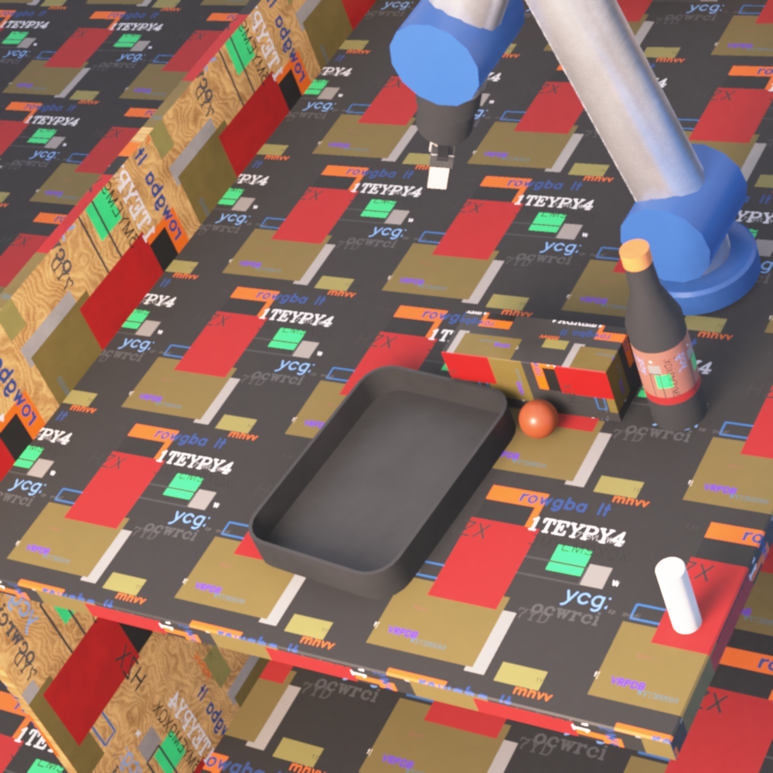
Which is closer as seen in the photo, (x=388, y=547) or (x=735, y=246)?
(x=388, y=547)

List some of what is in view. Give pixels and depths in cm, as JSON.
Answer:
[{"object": "bottle", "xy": [661, 344], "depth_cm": 183.9}, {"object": "box", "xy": [546, 362], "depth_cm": 194.8}]

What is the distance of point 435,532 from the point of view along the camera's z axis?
190.3 cm

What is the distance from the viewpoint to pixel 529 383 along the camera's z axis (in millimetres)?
1982

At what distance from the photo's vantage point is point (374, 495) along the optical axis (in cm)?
198.9

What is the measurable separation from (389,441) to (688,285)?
0.380m

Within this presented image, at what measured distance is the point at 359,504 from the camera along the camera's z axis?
1.987 m

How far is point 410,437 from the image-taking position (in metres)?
2.040

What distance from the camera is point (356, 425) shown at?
2082mm

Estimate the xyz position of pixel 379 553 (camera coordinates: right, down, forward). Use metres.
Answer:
(-0.007, 0.177, 1.924)

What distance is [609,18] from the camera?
1.865 metres

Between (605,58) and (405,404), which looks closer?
(605,58)

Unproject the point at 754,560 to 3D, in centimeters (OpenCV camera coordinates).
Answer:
(36.0, 17.1, 177.1)

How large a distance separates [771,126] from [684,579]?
2.587ft

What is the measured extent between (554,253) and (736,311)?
0.881 feet

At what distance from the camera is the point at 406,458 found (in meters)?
2.017

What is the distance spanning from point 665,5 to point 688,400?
0.834 m

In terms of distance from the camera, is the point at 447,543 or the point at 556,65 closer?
the point at 447,543
